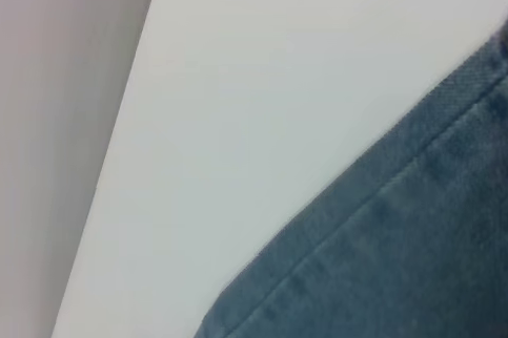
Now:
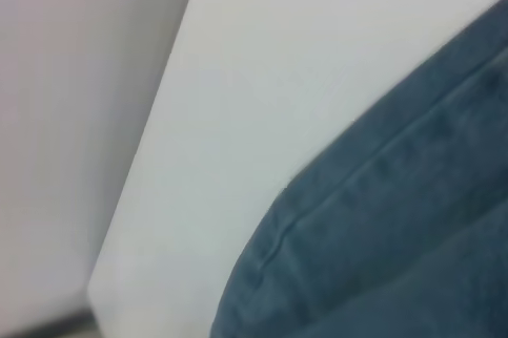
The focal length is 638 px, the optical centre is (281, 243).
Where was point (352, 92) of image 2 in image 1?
[264, 216]
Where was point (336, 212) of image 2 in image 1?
[261, 327]
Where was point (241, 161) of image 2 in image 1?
[171, 277]
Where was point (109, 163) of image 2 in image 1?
[47, 280]
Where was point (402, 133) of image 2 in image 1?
[311, 254]
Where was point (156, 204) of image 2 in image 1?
[94, 319]
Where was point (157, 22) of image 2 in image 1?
[85, 148]
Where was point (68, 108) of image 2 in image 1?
[0, 233]
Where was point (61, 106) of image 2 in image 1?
out of view
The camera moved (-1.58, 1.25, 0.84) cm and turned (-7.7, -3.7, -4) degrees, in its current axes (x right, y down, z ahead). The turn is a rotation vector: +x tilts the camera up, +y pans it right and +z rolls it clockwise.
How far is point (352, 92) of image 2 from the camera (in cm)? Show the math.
In image 1: (264, 216)
Lens distortion: small
Corrected for the turn = (264, 216) rotated by (7.7, 3.7, 4) degrees = (310, 129)
Disparity in x = 310 - 352 = -42 px
Pixels from centre = 310 - 281 = 29 px
Depth = (focal length * move right - pixels from centre * move ahead) / disparity = (638 * (-1.58) - 29 * 0.84) / (-42) = (-1008.04 - 24.36) / (-42) = -1032.4 / (-42) = 24.6 cm
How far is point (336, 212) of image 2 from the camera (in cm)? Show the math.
In image 1: (261, 327)
Lens distortion: small
Corrected for the turn = (261, 327) rotated by (7.7, 3.7, 4) degrees = (299, 241)
Disparity in x = 299 - 336 = -37 px
Pixels from centre = 299 - 281 = 18 px
Depth = (focal length * move right - pixels from centre * move ahead) / disparity = (638 * (-1.58) - 18 * 0.84) / (-37) = (-1008.04 - 15.12) / (-37) = -1023.16 / (-37) = 27.7 cm
